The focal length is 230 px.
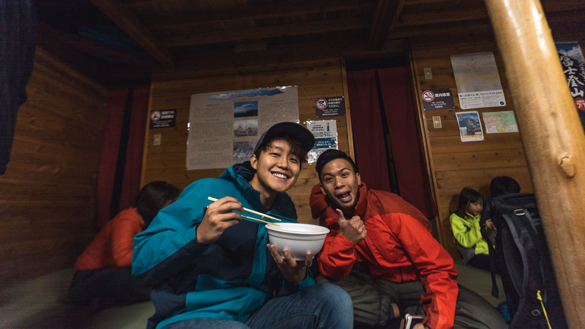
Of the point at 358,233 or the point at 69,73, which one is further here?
the point at 69,73

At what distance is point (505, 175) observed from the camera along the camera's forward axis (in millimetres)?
2602

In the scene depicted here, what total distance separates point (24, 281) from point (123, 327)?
1.64m

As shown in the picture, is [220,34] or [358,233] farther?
[220,34]

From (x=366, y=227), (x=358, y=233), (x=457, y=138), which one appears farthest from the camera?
(x=457, y=138)

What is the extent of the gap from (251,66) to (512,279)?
10.5ft

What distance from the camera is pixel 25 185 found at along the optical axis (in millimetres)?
2469

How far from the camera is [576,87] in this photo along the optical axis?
2.70m

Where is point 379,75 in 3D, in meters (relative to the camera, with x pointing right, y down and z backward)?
(1.18, -1.21, -3.10)

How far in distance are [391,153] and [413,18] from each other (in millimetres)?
1624

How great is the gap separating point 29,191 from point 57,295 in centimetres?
152

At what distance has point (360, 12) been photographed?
2686 mm

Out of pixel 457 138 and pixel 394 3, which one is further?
pixel 457 138

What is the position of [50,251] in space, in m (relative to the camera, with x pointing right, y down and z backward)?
(-2.79, 1.00, -2.62)

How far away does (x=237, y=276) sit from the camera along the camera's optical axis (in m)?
0.95

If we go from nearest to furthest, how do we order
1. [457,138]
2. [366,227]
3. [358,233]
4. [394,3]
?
1. [358,233]
2. [366,227]
3. [394,3]
4. [457,138]

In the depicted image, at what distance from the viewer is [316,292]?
999 mm

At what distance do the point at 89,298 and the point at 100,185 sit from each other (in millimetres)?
2110

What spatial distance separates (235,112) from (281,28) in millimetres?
1182

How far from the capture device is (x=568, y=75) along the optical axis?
8.98 ft

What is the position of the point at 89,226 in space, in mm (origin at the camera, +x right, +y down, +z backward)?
(-2694, 823, -3031)

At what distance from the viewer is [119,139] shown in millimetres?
3357

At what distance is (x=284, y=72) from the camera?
307 cm
